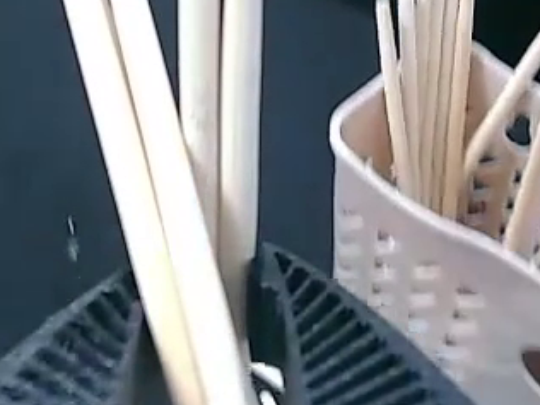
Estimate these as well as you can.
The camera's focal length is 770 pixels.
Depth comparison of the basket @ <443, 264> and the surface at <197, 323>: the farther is the basket @ <443, 264>.
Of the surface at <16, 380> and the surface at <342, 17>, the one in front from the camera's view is the surface at <16, 380>.
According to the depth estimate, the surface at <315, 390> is 9.6 cm from the camera.
